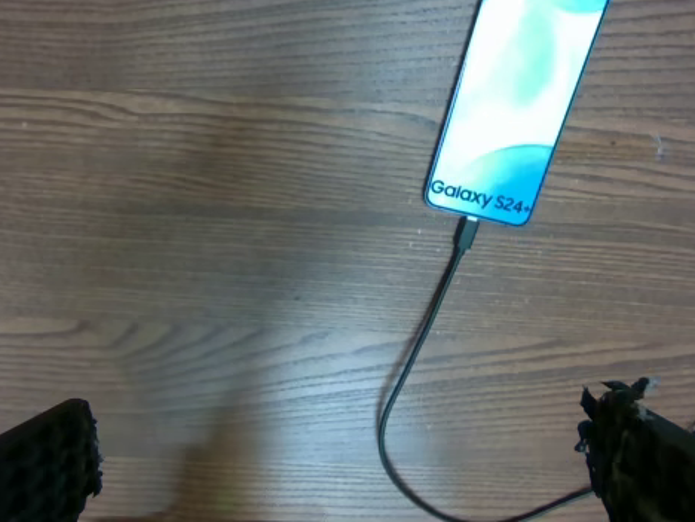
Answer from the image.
[request] how far r the fingers from the phone seen at <538, 24>
[reply] 29.4 centimeters
